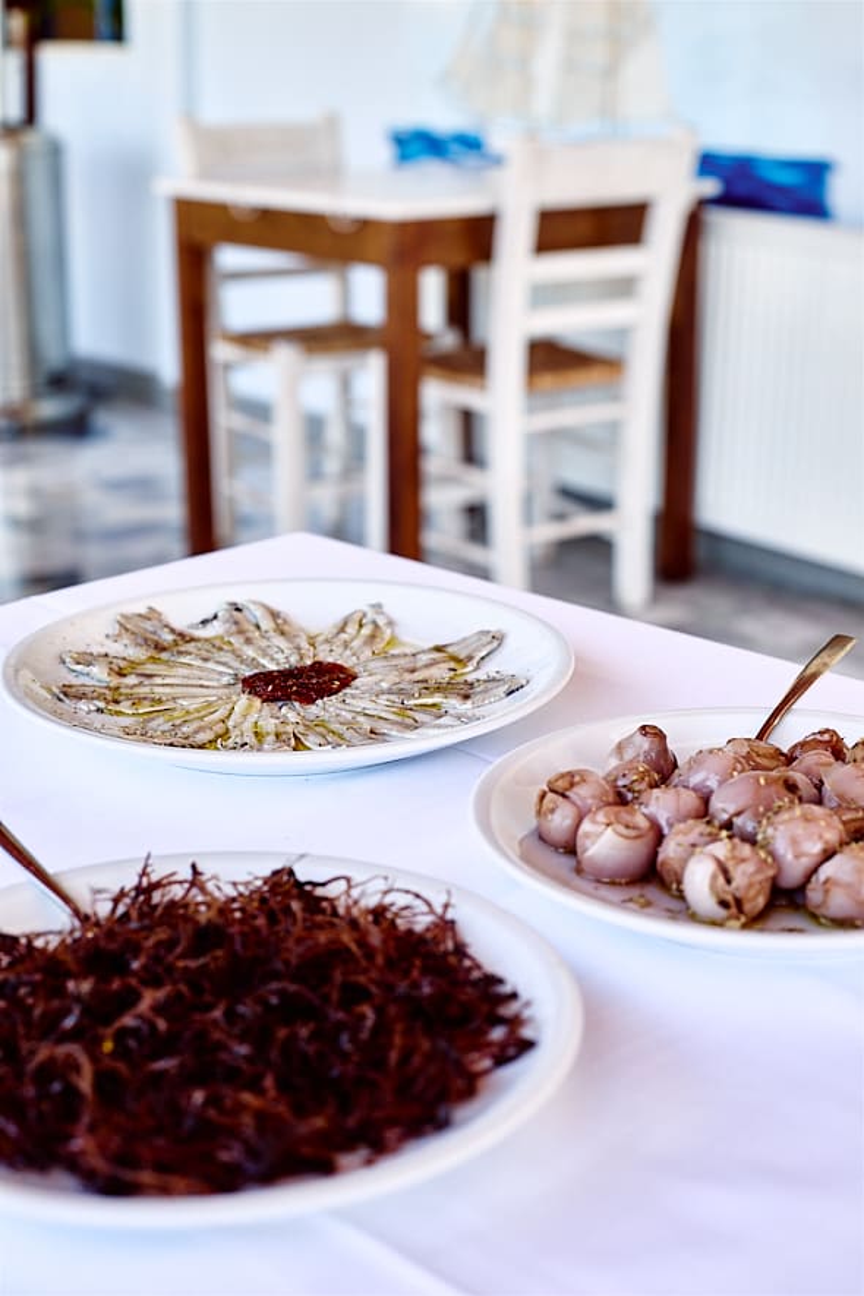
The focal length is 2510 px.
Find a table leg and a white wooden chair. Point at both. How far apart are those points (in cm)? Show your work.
Table leg: pixel (681, 418), depth: about 487.0 cm
White wooden chair: pixel (563, 363), depth: about 464.2 cm
Difference in the image plane: about 25.4 cm
Depth difference = 487.0 - 464.2 = 22.8 cm
Straight-line distance = sqrt(difference in the image plane^2 + depth difference^2) = sqrt(25.4^2 + 22.8^2) = 34.1 cm
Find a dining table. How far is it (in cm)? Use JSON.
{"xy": [401, 251], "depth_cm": 433.2}
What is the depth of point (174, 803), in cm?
243.0
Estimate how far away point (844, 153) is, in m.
4.907
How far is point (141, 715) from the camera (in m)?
2.512
